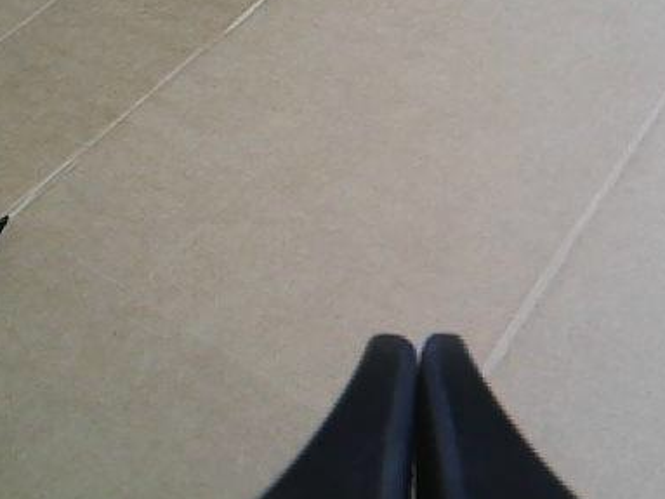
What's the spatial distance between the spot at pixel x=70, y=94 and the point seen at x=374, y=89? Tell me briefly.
~132 mm
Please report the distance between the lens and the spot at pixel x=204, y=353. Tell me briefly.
About 298 mm from the camera.
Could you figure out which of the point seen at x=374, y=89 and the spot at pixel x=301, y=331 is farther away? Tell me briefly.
It's the point seen at x=374, y=89.
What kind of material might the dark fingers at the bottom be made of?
Possibly dark plastic or rubber
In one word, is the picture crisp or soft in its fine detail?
Soft
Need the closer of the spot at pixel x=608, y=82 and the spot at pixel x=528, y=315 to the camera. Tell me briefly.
The closer one is the spot at pixel x=528, y=315.
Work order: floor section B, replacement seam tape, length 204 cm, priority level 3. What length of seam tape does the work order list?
204 cm
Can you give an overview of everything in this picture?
A plain beige-tan surface fills nearly the whole view, crossed by a few pale diagonal lines. Two dark gripper fingers, side by side, reach in from the bottom edge. A small black tip of something pokes in at the left edge.
